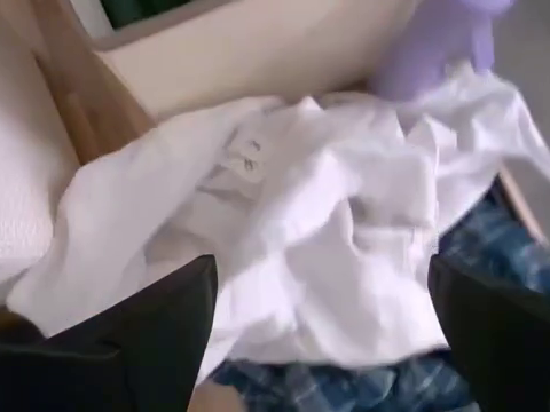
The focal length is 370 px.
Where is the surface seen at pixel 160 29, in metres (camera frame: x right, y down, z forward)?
(-0.061, -0.094, 0.199)

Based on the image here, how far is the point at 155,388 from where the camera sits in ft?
0.22

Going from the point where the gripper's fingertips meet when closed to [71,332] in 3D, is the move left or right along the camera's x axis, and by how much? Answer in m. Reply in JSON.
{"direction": "left", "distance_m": 0.048}

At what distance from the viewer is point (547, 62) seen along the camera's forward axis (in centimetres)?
140.9

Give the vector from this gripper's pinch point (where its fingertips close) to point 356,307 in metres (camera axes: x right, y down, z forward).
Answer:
(0.039, 0.047, 0.130)

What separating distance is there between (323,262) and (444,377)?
7.05 inches

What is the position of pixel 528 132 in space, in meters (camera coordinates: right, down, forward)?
(0.212, -0.062, 0.302)

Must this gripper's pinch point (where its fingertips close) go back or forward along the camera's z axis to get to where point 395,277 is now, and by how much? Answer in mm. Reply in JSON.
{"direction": "forward", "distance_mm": 134}

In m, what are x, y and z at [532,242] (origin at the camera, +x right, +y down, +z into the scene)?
(0.242, 0.034, 0.339)

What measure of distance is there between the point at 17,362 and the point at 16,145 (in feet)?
0.86

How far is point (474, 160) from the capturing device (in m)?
0.30

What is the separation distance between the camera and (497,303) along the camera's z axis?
0.243 feet

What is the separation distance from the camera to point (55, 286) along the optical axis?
24.8cm

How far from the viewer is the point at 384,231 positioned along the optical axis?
245 millimetres

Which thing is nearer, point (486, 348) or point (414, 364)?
point (486, 348)

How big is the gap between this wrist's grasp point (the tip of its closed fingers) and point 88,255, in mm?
198

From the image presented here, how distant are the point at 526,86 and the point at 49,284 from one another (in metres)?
1.67

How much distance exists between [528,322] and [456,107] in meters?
0.26

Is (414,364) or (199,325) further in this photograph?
(414,364)

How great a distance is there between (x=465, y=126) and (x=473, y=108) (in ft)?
0.05

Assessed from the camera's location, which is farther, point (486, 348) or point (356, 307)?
point (356, 307)

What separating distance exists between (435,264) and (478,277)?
17 mm

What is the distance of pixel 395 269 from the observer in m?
0.24

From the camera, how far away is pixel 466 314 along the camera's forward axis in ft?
0.28

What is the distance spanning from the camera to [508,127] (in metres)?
0.29
